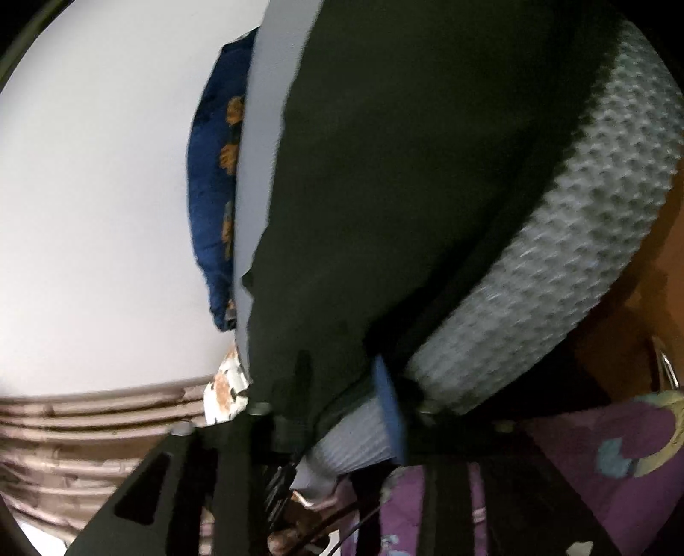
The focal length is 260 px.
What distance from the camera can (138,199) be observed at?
481mm

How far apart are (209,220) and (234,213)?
6.4 centimetres

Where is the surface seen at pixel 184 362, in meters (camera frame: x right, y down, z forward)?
(-0.725, 0.333, 1.041)

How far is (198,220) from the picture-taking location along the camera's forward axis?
504 millimetres

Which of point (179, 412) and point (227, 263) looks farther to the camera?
point (179, 412)

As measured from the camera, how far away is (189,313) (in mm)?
841

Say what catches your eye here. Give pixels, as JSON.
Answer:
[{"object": "black cloth", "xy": [406, 170]}]

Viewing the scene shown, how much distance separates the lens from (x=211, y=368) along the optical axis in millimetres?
1161

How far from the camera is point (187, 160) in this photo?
1.349 ft

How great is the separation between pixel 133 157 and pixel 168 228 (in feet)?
0.74

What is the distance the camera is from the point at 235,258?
0.63 metres

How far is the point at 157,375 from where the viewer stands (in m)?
1.02

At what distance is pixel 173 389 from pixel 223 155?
1.19 m

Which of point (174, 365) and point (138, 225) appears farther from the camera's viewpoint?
point (174, 365)

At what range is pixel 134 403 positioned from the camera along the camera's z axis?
91.3 cm

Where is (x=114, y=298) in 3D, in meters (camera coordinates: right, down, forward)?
(-0.747, 0.028, 0.636)

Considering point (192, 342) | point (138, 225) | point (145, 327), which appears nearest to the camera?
point (138, 225)

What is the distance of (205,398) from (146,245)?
73.8cm
